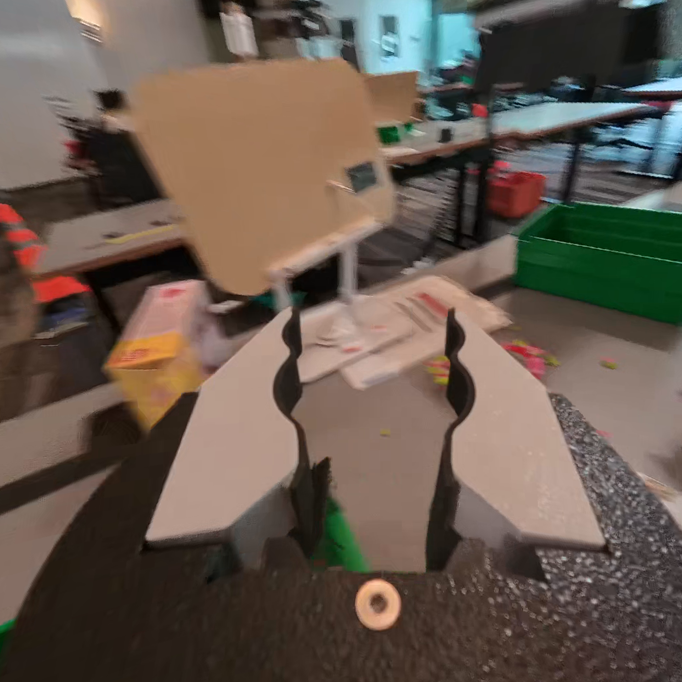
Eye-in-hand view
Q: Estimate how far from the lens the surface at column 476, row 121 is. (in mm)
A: Approximately 2472 millimeters
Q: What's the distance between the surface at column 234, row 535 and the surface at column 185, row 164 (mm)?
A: Approximately 430 millimeters
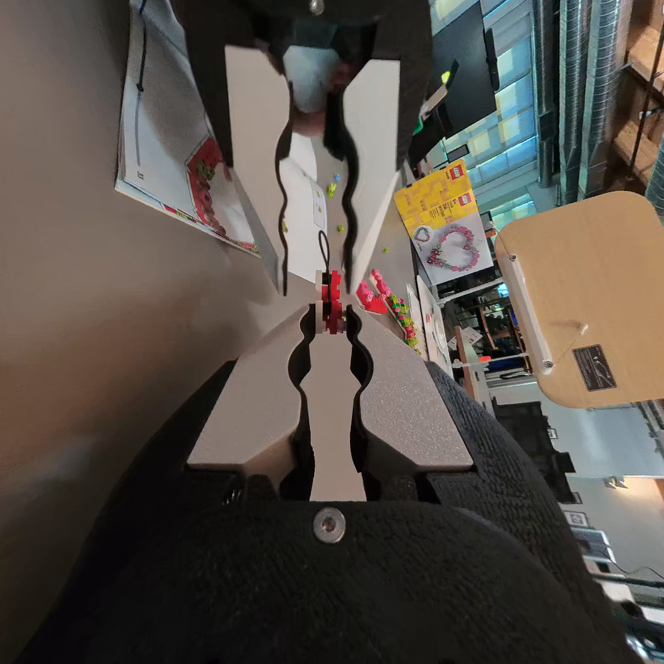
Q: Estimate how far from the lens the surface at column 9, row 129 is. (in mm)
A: Approximately 99 millimeters
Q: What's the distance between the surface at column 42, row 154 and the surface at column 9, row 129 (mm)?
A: Approximately 9 millimeters
